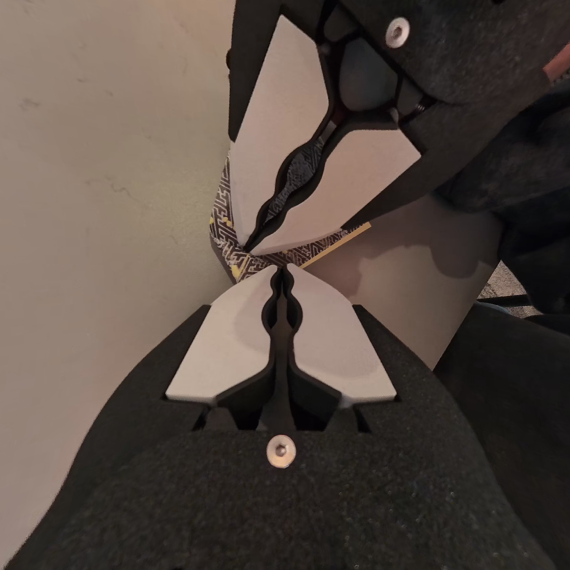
Q: Guess how far the spot at pixel [436, 212] is from the lens. Measure in mm. Return JSON.
A: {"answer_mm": 206}
Q: Okay, the spot at pixel [39, 492] versus the spot at pixel [201, 161]: which one's closer to the camera? Return JSON.
A: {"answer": "spot at pixel [39, 492]"}
Q: Report the depth value at the spot at pixel [285, 225]. Measure in mm. Return JSON.
A: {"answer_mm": 114}
Q: How long would a straight line from the spot at pixel [201, 161] to the spot at pixel [306, 300] be? Measure in mm. Return JSON.
A: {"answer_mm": 109}
Q: I need to know: is the spot at pixel [169, 328] over 64 millimetres from the camera? Return JSON.
A: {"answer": true}
Q: For this image, determine the depth of the spot at pixel [403, 113]. Measure in mm. Return JSON.
A: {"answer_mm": 78}
Q: What distance is the spot at pixel [306, 300] from the camera at? Measure in mm. Return JSON.
A: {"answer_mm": 98}
